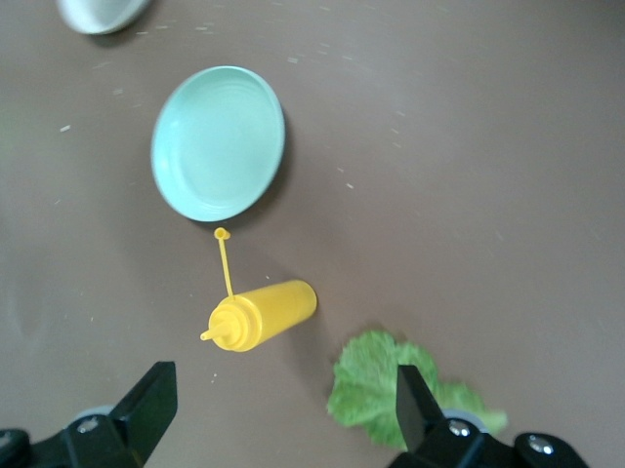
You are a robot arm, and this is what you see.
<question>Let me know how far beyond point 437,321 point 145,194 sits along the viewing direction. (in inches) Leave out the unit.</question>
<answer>6.5</answer>
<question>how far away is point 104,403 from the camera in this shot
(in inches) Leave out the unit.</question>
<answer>21.9</answer>
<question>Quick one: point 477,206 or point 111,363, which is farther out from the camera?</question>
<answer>point 111,363</answer>
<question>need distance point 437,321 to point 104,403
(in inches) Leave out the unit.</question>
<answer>19.7</answer>
